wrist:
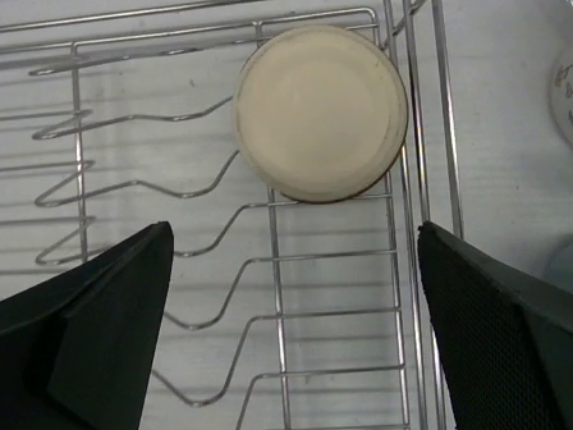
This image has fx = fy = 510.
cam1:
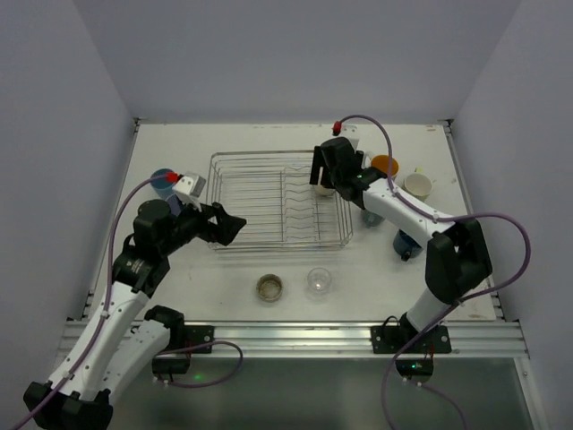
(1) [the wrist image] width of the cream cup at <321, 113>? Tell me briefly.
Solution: Width-wise, the cream cup at <321, 113> comes in at 6.4 centimeters.
